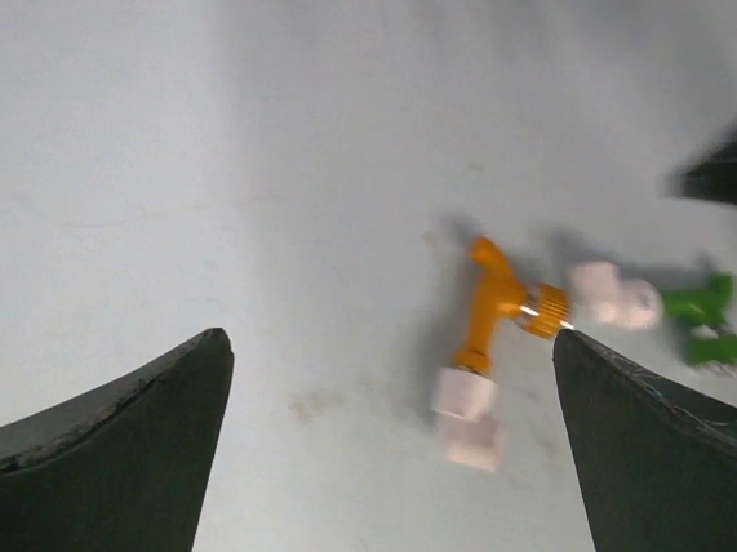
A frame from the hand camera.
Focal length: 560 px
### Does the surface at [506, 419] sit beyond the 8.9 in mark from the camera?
Yes.

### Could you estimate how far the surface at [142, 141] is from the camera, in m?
0.39 m.

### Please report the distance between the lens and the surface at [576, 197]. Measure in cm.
44 cm.

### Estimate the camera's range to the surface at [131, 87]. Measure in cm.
40 cm.

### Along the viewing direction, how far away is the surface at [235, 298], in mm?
380 mm.

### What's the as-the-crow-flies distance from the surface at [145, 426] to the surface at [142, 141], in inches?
13 in.

